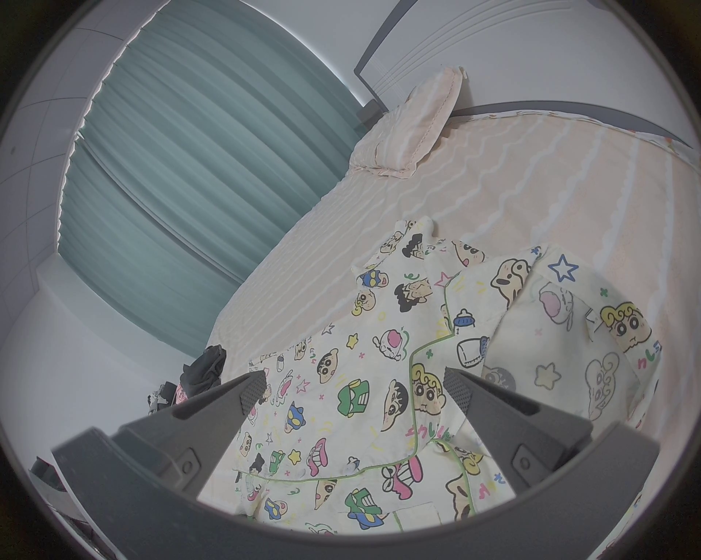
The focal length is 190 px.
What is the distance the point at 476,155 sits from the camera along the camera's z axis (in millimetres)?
309

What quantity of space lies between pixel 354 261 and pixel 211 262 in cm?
156.9

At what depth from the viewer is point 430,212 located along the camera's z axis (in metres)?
0.311

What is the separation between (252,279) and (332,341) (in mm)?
1017

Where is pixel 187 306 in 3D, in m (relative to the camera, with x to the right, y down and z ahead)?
(-1.625, 0.258, 1.516)

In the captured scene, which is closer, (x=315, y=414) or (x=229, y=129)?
(x=315, y=414)

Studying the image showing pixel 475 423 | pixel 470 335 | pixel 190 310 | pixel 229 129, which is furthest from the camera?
pixel 190 310

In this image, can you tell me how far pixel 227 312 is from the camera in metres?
1.117

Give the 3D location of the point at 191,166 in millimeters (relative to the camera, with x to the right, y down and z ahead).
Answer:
(-1170, -841, 995)

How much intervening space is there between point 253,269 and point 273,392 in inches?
57.69

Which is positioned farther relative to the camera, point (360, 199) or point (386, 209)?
point (360, 199)

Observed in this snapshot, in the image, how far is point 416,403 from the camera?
0.472 ft

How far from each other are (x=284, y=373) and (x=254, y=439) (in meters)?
0.157

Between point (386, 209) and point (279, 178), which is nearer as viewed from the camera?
point (386, 209)

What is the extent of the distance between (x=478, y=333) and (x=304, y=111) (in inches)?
62.99

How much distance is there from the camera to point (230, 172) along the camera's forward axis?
111.4cm

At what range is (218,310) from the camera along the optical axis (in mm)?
1647

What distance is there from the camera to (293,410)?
24.8 cm

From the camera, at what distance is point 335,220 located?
64.8cm

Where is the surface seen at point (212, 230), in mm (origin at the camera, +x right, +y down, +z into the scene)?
(-1111, -404, 1288)

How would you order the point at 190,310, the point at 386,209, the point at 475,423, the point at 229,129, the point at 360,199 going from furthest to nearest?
the point at 190,310
the point at 229,129
the point at 360,199
the point at 386,209
the point at 475,423

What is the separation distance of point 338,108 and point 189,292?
6.672ft

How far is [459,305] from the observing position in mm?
163
